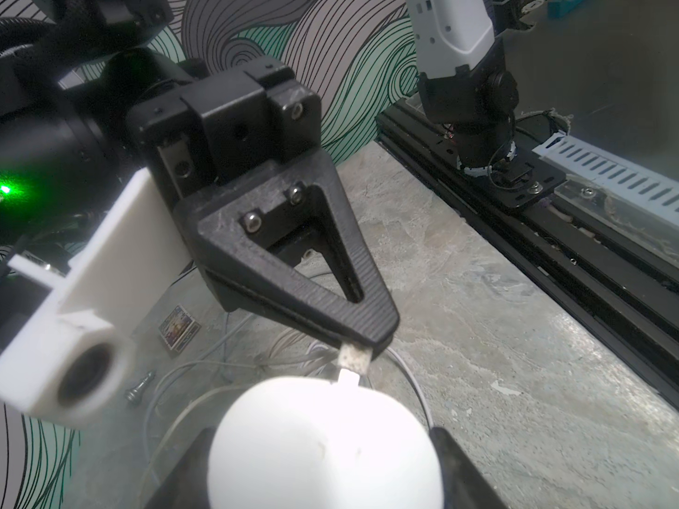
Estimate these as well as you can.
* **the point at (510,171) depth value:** 39.8 cm.
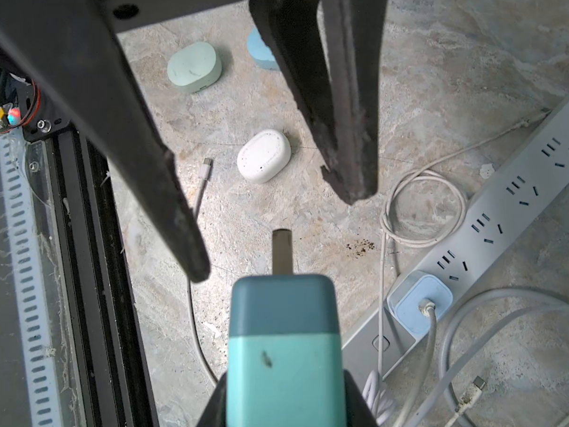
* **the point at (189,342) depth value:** 34.5 cm.
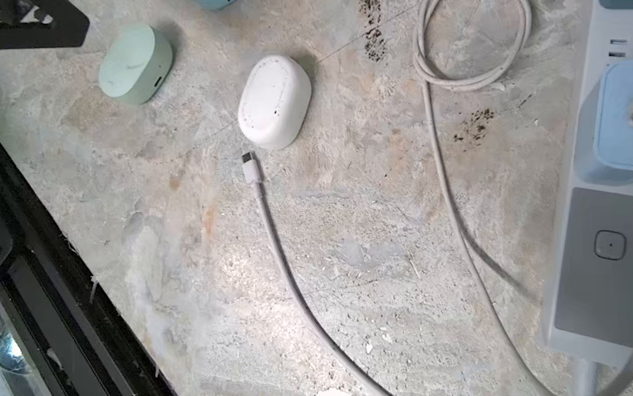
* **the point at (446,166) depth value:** 25.0 cm.
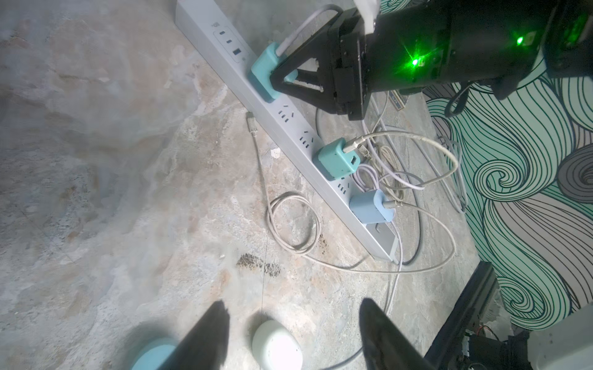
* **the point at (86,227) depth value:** 17.6 cm.
